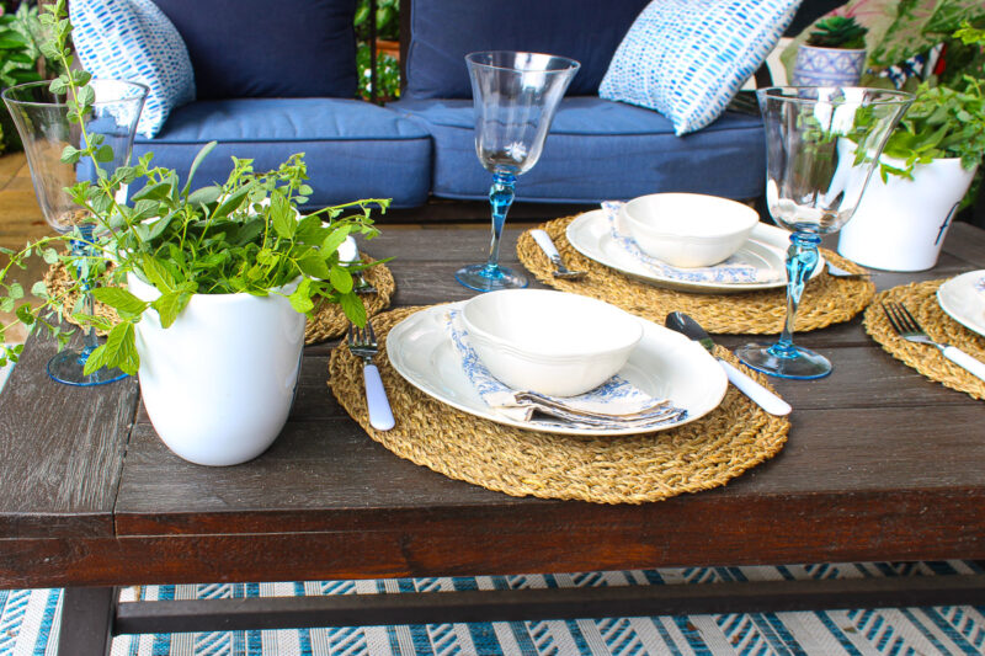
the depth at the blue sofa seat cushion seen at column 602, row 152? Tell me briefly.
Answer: Around 2.133 m.
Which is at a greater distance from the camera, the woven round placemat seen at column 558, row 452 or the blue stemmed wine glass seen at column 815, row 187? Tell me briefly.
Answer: That would be the blue stemmed wine glass.
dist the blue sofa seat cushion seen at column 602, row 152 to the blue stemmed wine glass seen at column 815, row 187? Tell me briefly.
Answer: Somewhere around 1.154 m.
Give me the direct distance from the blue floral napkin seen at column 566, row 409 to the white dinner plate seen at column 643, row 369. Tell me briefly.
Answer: I get 0.118 m.
